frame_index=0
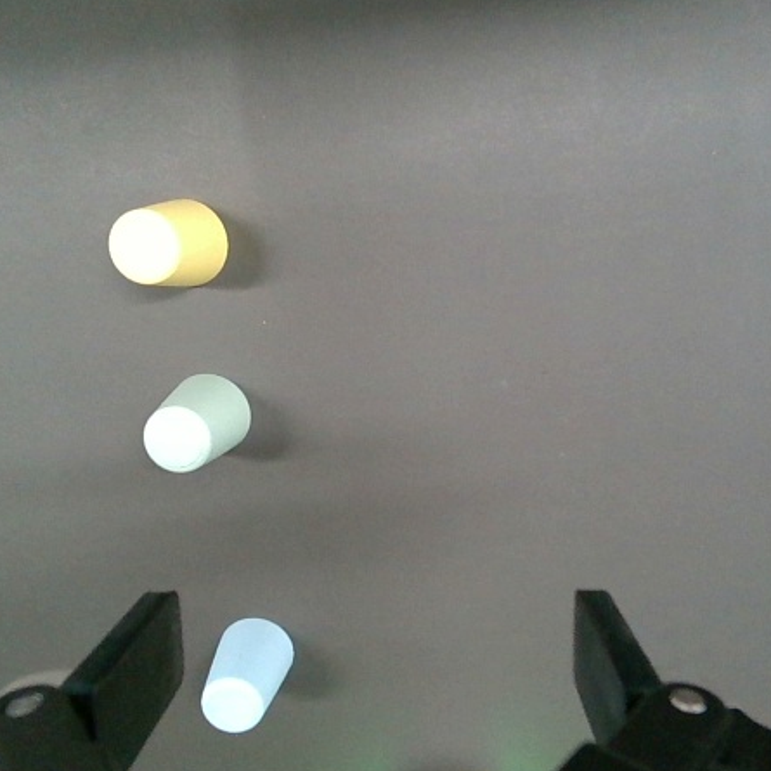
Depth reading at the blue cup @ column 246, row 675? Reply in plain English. From the lens, the blue cup @ column 246, row 675 is about 60.1 centimeters away.
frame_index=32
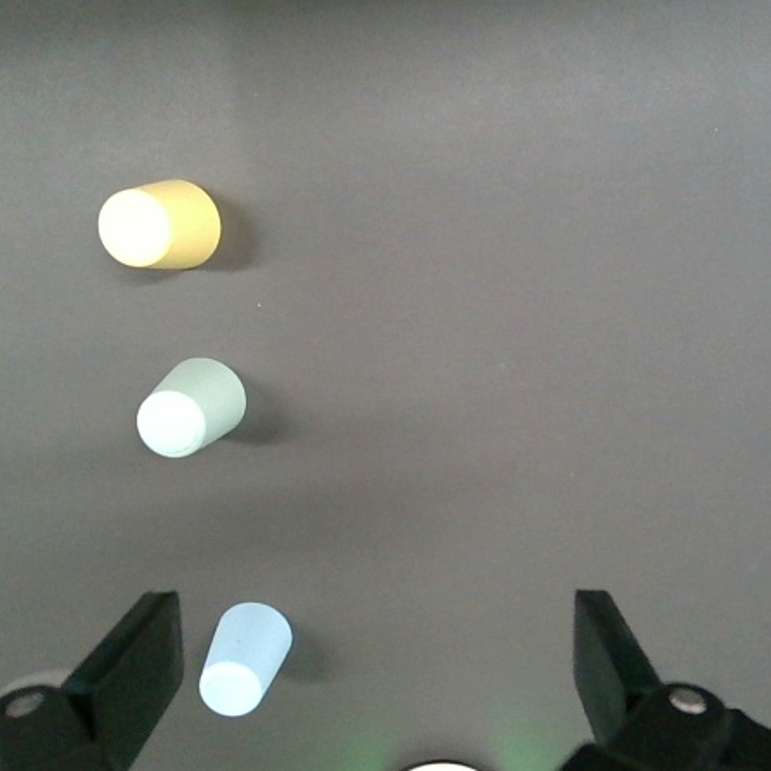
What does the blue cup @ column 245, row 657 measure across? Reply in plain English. The real width of the blue cup @ column 245, row 657 is roughly 7.0 centimeters.
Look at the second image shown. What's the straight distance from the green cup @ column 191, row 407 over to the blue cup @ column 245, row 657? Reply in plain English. The real-world distance between the green cup @ column 191, row 407 and the blue cup @ column 245, row 657 is approximately 24.2 centimeters.
